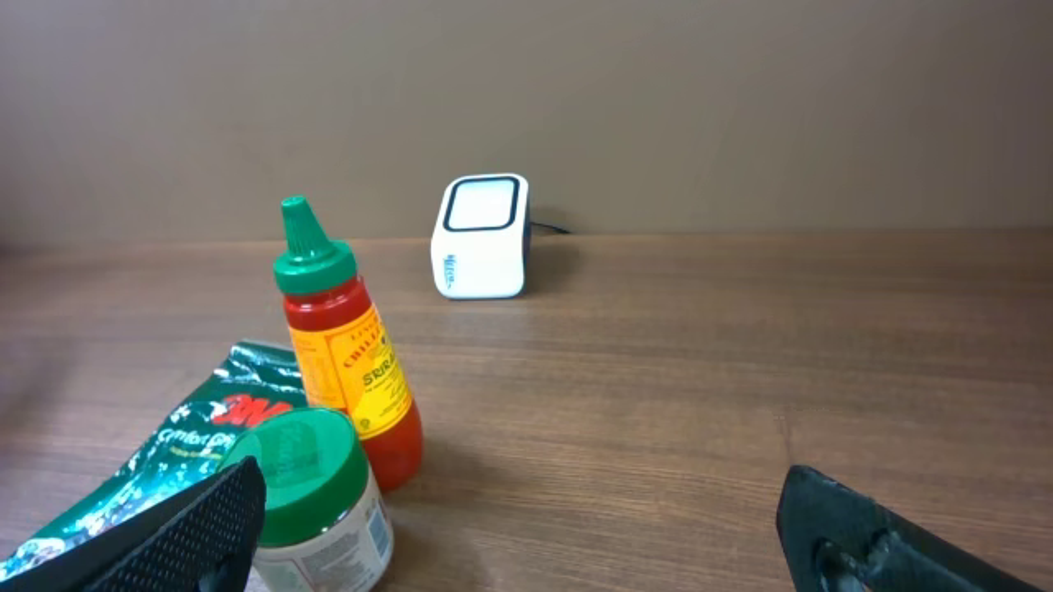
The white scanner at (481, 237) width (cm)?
9.4 cm

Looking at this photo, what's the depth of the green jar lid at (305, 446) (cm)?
23.7 cm.

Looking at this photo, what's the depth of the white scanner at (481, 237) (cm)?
It's roughly 50.8 cm from the lens.

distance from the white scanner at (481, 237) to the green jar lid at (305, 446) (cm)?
~30.3 cm

